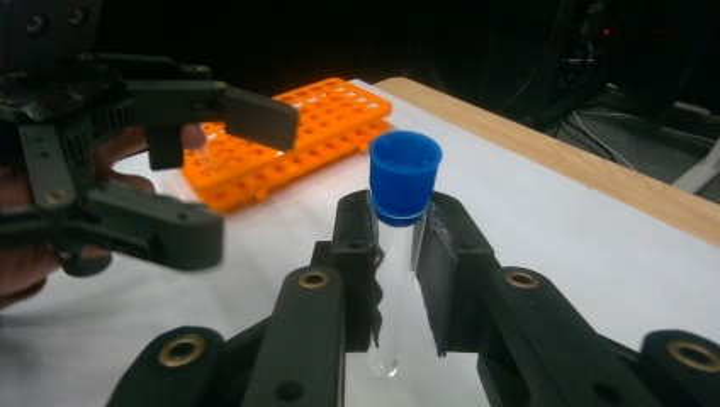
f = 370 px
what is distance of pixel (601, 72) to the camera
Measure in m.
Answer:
Looks like 1.73m.
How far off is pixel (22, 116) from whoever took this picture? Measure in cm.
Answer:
It's about 13cm away.
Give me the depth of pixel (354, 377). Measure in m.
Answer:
Close to 0.24m.
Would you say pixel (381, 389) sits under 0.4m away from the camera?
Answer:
yes
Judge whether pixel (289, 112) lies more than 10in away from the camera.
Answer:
no
